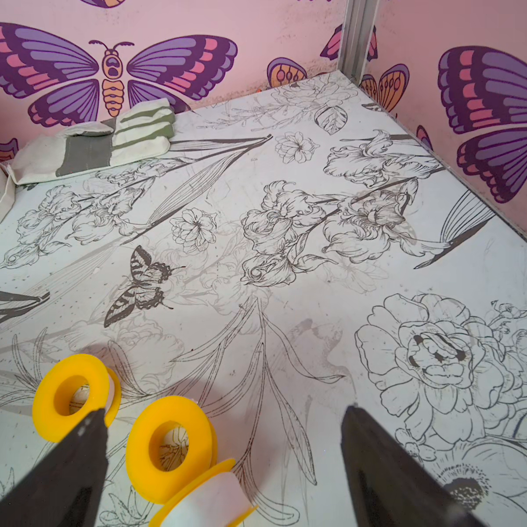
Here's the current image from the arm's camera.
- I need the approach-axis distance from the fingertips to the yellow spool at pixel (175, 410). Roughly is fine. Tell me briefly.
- Still 8 centimeters.
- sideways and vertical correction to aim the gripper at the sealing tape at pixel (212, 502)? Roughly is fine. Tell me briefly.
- Just 1 centimeter to the left and 9 centimeters down.
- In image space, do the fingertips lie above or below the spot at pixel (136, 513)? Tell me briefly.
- In the image, the fingertips are above the spot at pixel (136, 513).
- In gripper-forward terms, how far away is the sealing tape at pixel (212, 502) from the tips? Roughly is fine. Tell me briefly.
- The sealing tape at pixel (212, 502): 2 centimeters.
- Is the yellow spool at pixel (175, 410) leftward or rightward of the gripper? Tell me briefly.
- Left, I think.
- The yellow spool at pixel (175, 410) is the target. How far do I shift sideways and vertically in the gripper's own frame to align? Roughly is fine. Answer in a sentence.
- Aligning the claw with the yellow spool at pixel (175, 410) in the gripper frame takes 4 centimeters left and 9 centimeters down.
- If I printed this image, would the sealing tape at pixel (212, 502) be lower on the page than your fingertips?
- Yes.
